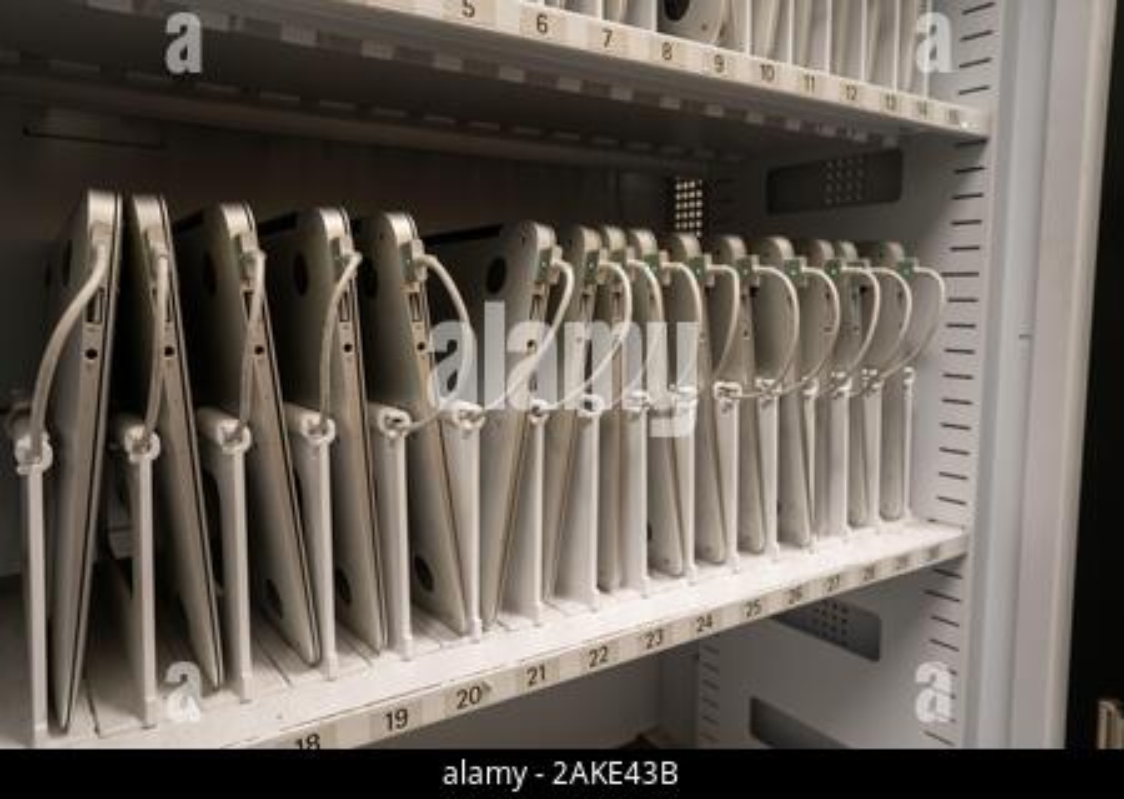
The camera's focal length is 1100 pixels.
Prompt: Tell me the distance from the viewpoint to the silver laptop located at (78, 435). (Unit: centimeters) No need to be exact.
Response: roughly 48 cm

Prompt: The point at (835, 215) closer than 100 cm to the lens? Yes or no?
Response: yes

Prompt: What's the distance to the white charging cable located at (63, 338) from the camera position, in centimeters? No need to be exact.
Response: roughly 45 cm

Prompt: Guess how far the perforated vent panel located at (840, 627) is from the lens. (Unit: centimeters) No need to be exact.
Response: roughly 89 cm

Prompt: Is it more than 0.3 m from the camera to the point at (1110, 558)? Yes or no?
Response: yes

